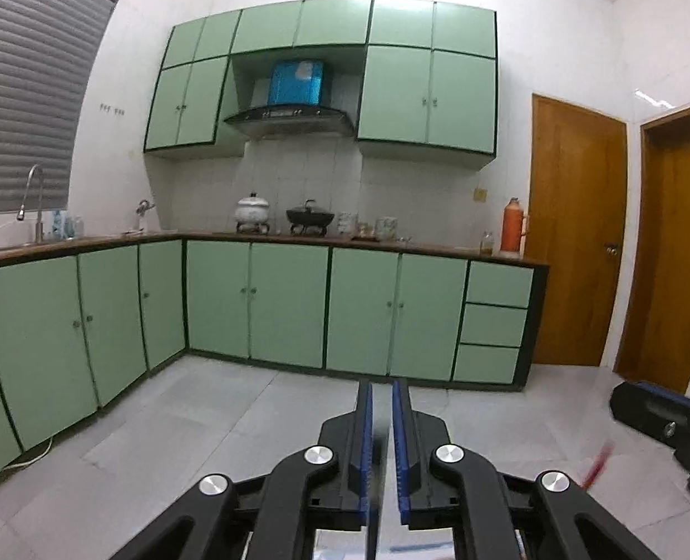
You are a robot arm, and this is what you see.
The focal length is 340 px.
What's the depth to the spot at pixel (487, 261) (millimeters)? 1681 mm
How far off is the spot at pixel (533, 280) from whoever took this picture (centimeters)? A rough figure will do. 165 cm
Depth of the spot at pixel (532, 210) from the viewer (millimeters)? 2098 mm
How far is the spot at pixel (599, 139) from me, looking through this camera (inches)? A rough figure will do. 75 in
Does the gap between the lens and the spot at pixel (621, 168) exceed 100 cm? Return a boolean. True
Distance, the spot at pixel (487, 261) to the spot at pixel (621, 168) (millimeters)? 1614 mm
